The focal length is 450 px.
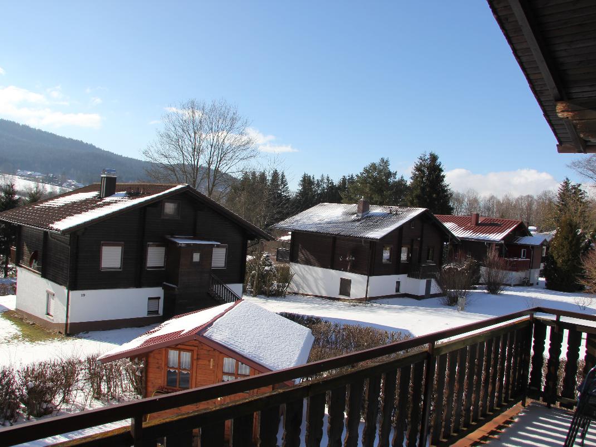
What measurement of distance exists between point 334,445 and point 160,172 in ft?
123

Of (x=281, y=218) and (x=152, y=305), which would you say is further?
(x=281, y=218)

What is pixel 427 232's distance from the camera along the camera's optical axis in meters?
31.1

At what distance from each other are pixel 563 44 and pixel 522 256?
3737 cm

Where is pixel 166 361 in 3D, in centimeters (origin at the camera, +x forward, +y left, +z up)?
(888, 258, -272)

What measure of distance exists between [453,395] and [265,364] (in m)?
4.78

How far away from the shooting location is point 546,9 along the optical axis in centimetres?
286

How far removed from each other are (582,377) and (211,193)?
33.9m

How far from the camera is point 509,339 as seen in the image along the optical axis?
4.49 metres

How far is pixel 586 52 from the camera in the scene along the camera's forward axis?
3.03 metres

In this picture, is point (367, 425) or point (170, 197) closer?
point (367, 425)

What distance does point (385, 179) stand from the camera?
171 feet

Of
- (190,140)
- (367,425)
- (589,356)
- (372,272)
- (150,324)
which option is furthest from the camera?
(190,140)

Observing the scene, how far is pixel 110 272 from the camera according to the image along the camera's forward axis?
18.7 m

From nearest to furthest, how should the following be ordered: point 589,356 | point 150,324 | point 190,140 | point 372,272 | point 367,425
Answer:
point 367,425 < point 589,356 < point 150,324 < point 372,272 < point 190,140

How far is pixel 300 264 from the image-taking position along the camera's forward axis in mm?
31284

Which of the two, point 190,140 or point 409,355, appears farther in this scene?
point 190,140

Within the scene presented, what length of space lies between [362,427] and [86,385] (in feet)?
22.1

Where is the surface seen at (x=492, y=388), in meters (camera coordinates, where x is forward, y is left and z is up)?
(4.27, -1.87, -1.58)

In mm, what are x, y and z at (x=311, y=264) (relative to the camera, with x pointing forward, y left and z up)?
(30689, -961, -2771)

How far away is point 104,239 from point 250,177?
2554 cm

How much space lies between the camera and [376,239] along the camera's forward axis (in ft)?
86.2

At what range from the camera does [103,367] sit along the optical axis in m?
11.1
